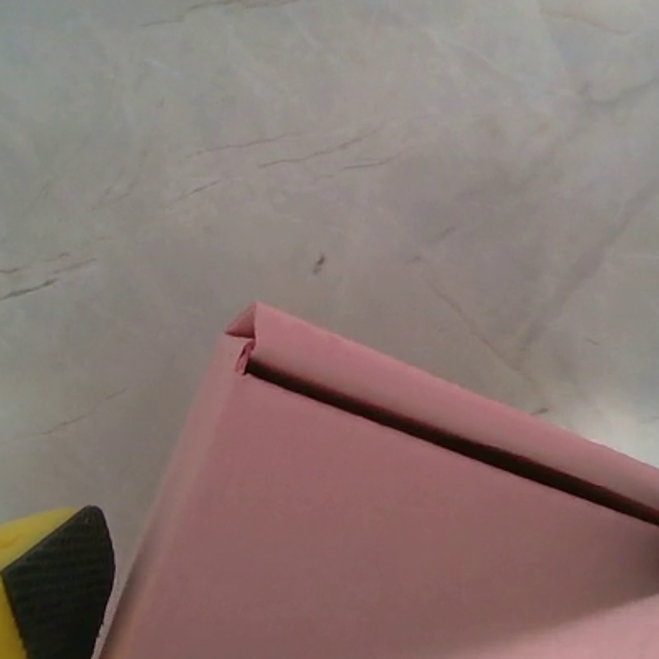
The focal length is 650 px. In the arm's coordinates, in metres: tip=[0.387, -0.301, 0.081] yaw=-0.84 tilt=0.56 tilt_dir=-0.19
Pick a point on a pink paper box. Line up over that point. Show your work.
Pink paper box: at (365, 526)
Spot straight below the gripper: (392, 541)
Error right in the image: about -0.008 m
Error up in the image: about 0.009 m
Image right, in the arm's axes = (cos(yaw), sin(yaw)) = (cos(-0.84), sin(-0.84)) = (0.667, -0.745)
Image up, in the arm's axes = (-sin(yaw), cos(yaw)) = (0.745, 0.667)
Move = error right * image right + error up * image up = -0.008 * (0.667, -0.745) + 0.009 * (0.745, 0.667) = (0.001, 0.012) m
Goal = tip + move = (0.387, -0.301) + (0.001, 0.012) = (0.388, -0.289) m
Distance to move = sqrt(0.001^2 + 0.012^2) = 0.012 m
Lined up to begin with (within 0.02 m)? 0.012 < 0.02, so yes
